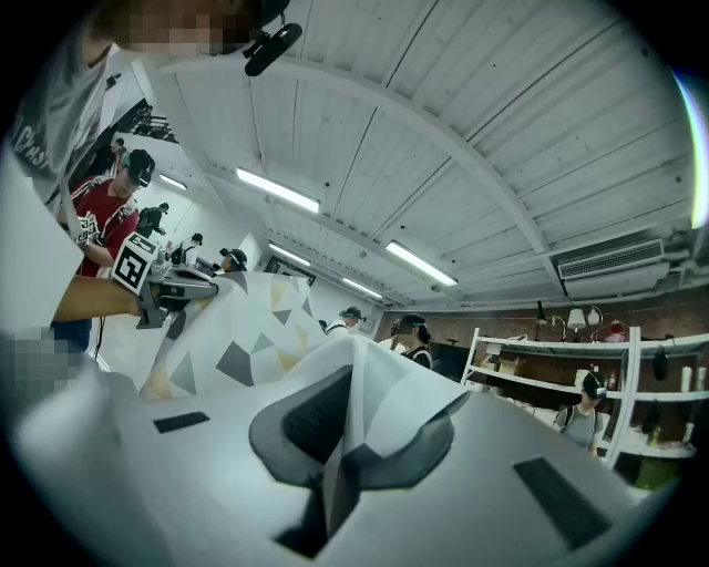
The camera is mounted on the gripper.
the spot at pixel (369,198) further than 80 centimetres from cam
Yes.
the spot at pixel (232,247) further than 200 centimetres from cam
Yes.
the spot at pixel (396,247) further than 370 centimetres from cam
No.
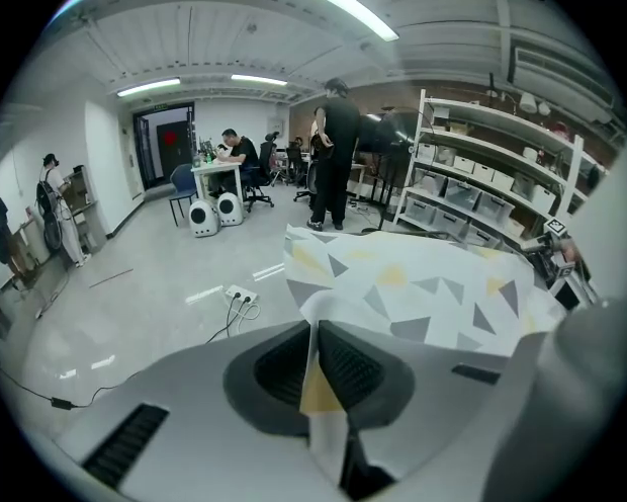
the spot at pixel (291,301) further than 200 centimetres from cam
No.
the spot at pixel (248,226) further than 120 centimetres from cam
Yes.
the spot at pixel (221,167) further than 400 centimetres from cam
No.
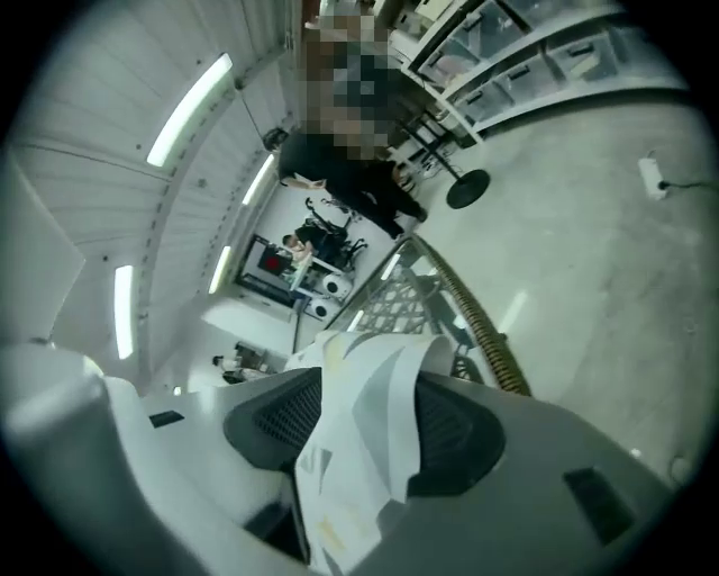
the spot at pixel (274,277) further than 400 centimetres from cam
Yes.
the spot at pixel (355,176) further than 83 centimetres from cam
Yes.
the spot at pixel (211,326) further than 200 centimetres from cam
Yes.
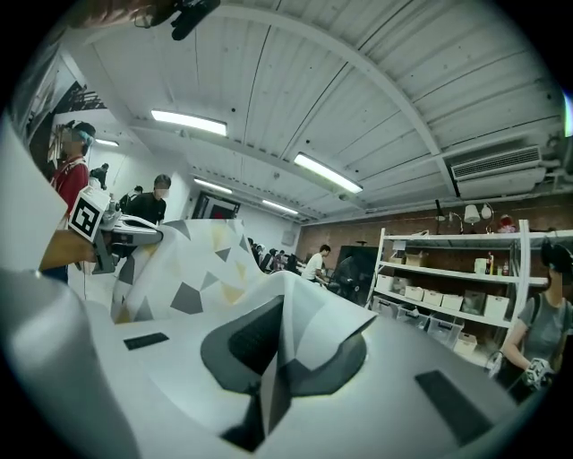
the spot at pixel (192,186) further than 800 centimetres from cam
No.
the spot at pixel (250,230) further than 1000 centimetres from cam
No.
the spot at pixel (225,204) further than 330 centimetres from cam
Yes.
